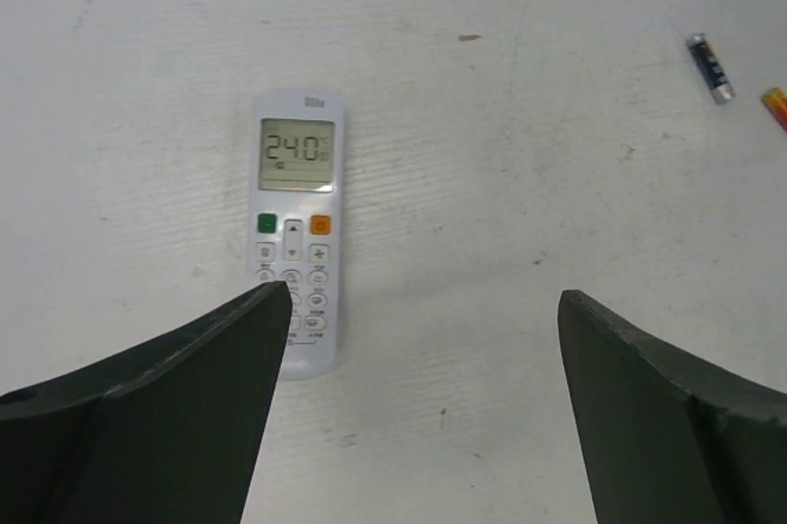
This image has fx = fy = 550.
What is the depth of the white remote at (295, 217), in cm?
27.4
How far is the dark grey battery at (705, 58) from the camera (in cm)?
32.3
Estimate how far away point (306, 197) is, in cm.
27.1
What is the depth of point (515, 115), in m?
0.308
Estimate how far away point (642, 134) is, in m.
0.317
